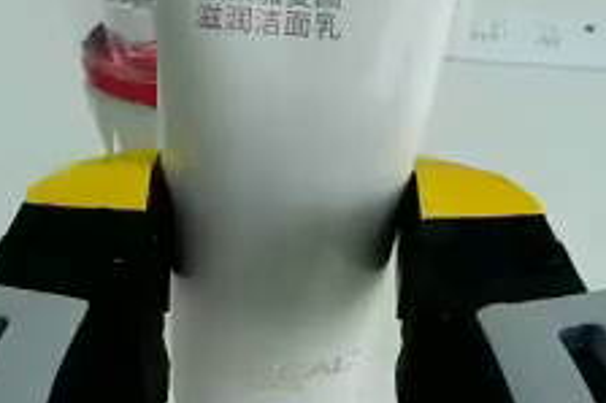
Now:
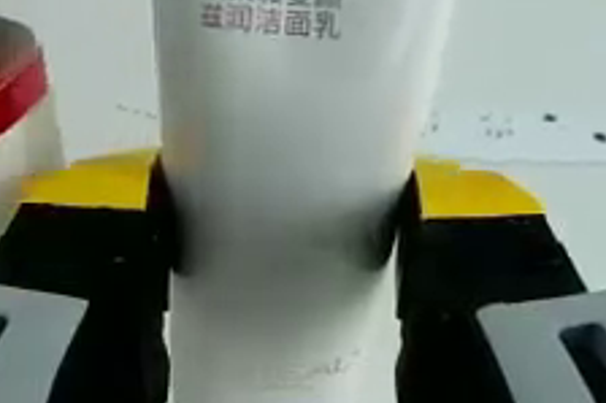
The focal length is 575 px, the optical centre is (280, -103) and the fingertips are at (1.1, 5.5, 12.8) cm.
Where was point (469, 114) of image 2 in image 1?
[521, 22]
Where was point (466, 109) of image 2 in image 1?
[518, 17]
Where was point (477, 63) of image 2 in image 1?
out of view
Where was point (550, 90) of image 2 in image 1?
out of view
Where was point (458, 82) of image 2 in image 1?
out of view
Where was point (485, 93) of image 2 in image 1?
[532, 2]
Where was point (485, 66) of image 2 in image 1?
out of view
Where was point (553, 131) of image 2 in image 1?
[592, 41]
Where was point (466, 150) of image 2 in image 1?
[518, 55]
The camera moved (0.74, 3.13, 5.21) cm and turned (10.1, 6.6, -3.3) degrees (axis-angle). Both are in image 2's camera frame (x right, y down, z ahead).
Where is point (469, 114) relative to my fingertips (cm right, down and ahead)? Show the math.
Same point in image 1: (521, 22)
Lens distortion: too large to triangulate
Estimated depth ≈ 29.8 cm
Right of the camera ≈ 10.7 cm
Down from the camera ≈ 12.4 cm
From the fingertips = (right, down, depth) - fingertips = (10.7, 12.4, 29.8) - (1.1, 5.5, 12.8) = (9.6, 6.9, 17.0) cm
Would closing now pinch that exact spot? no
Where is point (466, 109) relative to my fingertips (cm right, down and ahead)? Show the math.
Same point in image 1: (518, 17)
Lens distortion: too large to triangulate
Estimated depth ≈ 30.2 cm
Right of the camera ≈ 10.7 cm
Down from the camera ≈ 12.2 cm
From the fingertips = (right, down, depth) - fingertips = (10.7, 12.2, 30.2) - (1.1, 5.5, 12.8) = (9.6, 6.7, 17.4) cm
Would closing now pinch that exact spot? no
